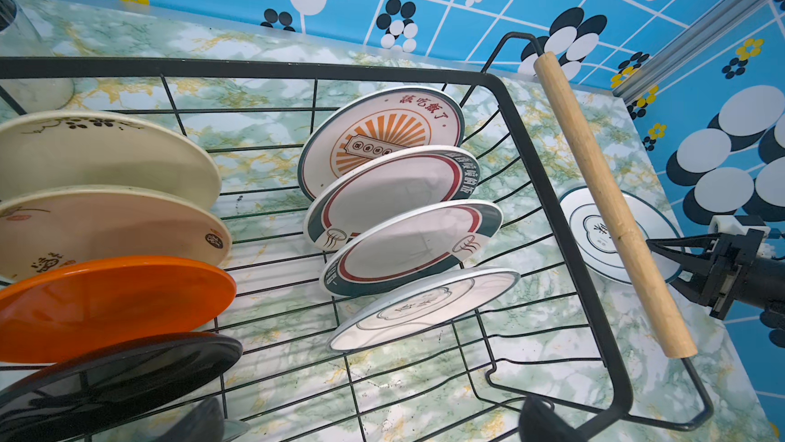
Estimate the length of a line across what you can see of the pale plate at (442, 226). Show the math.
Real span ≈ 17.1 cm
Edge pixels: (320, 278), (502, 215)
Span in the image = √((502 − 320)² + (278 − 215)²) = 193 px
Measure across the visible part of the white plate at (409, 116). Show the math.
Real span ≈ 15.2 cm
Edge pixels: (299, 162), (456, 103)
Span in the image = √((456 − 299)² + (162 − 103)²) = 168 px
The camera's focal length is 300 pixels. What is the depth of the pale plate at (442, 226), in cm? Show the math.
Distance from the camera = focal length × real span ÷ span in the image = 300 × 17.1 ÷ 193 = 26.6 cm
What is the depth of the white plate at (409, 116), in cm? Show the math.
Distance from the camera = focal length × real span ÷ span in the image = 300 × 15.2 ÷ 168 = 27.1 cm
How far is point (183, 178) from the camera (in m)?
0.278
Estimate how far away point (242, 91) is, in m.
0.408
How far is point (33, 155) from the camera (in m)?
0.201
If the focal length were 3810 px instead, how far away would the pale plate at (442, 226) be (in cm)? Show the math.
Distance from the camera = focal length × real span ÷ span in the image = 3810 × 17.1 ÷ 193 = 337.6 cm
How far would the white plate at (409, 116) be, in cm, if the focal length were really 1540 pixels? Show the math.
Distance from the camera = focal length × real span ÷ span in the image = 1540 × 15.2 ÷ 168 = 139.3 cm
